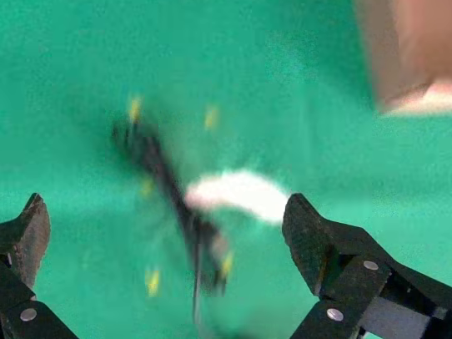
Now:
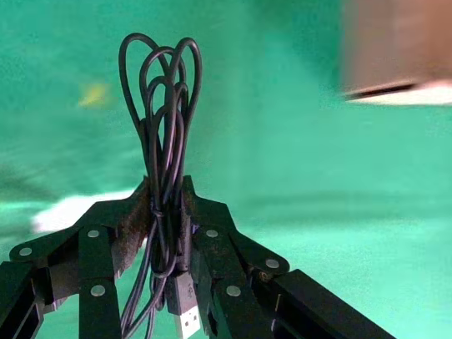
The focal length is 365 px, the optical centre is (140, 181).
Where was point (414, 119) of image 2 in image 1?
[436, 125]
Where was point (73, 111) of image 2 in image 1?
[201, 129]
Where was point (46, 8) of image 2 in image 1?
[181, 73]
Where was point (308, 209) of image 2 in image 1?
[366, 190]
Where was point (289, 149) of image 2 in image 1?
[343, 148]
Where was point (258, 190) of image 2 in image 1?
[326, 176]
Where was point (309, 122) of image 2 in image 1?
[354, 130]
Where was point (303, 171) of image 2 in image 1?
[357, 163]
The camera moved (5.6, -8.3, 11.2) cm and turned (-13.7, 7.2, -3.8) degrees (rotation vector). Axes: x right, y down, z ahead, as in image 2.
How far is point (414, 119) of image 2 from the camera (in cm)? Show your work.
Match in image 1: (436, 125)
Lens distortion: small
Corrected for the turn = (436, 125) rotated by (13.7, -7.2, 3.8) degrees = (386, 58)
Shift in y = 58 - 119 = -61 px
Pixels from centre = 58 - 181 = -123 px
Depth = (focal length · move down - pixels from centre · move ahead) / shift = (365 · (-8.3) - (-123) · 11.2) / (-61) = (-3029.5 - (-1377.6)) / (-61) = -1651.9 / (-61) = 27.1 cm
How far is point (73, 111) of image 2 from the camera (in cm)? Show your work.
Match in image 1: (201, 129)
Lens distortion: small
Corrected for the turn = (201, 129) rotated by (13.7, -7.2, 3.8) degrees = (163, 39)
Shift in x = 163 - 73 = 90 px
Pixels from centre = 163 - 140 = 23 px
Depth = (focal length · move right - pixels from centre · move ahead) / shift = (365 · 5.6 - 23 · 11.2) / 90 = (2044 - 257.6) / 90 = 1786.4 / 90 = 19.8 cm
